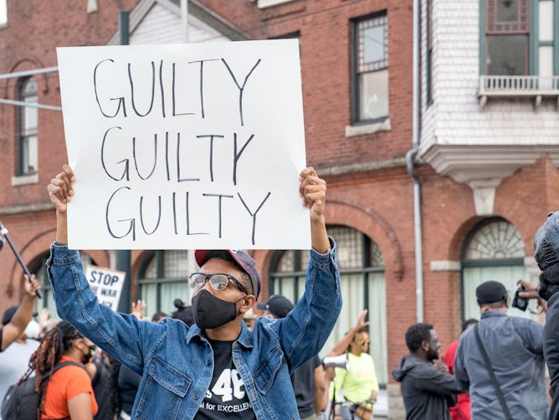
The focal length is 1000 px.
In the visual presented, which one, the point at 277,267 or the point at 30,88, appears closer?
the point at 277,267

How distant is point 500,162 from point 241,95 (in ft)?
42.7

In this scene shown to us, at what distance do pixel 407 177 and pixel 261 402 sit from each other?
14370mm

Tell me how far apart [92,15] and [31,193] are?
15.3 feet

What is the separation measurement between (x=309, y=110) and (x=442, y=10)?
12.6 ft

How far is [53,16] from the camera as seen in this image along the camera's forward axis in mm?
25026

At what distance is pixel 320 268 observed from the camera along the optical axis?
380 cm

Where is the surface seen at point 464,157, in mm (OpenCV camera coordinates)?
(3064, -872, 16482)

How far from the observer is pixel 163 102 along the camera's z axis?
13.6ft

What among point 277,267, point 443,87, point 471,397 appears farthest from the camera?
point 277,267

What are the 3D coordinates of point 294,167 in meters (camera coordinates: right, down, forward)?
(0.06, -0.17, 3.95)

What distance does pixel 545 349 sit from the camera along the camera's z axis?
3746 mm

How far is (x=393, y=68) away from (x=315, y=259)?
48.9ft

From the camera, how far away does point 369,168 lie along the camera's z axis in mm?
18250

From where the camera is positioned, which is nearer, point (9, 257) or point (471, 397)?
point (471, 397)

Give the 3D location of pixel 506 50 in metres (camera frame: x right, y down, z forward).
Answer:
(3.79, -2.65, 16.65)

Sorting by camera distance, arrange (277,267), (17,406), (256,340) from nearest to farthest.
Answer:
(256,340), (17,406), (277,267)

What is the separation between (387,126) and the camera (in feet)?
59.8

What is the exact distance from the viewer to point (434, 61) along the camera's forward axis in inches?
664

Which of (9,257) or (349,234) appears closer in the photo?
(349,234)

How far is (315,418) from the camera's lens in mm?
8855

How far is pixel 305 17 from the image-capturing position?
19584 millimetres

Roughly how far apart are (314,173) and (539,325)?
14.3 feet
